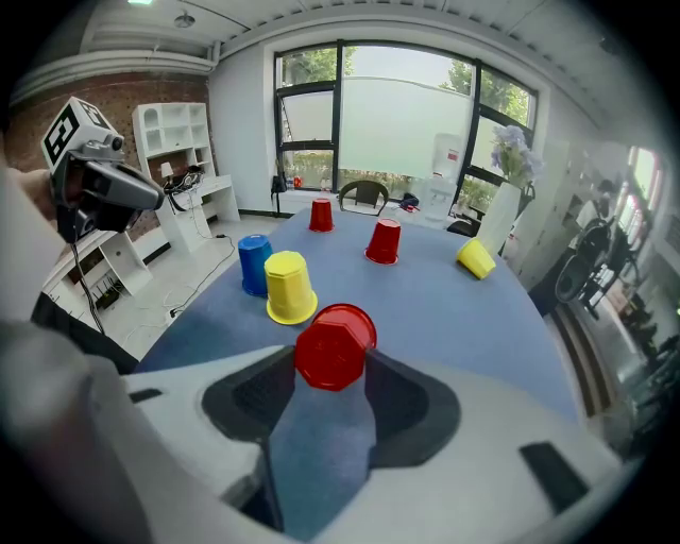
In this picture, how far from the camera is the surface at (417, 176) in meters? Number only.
1.85
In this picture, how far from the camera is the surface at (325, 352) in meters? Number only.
0.09
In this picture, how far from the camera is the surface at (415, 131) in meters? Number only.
1.49
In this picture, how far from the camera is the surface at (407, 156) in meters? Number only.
1.72
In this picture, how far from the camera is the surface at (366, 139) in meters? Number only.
1.72
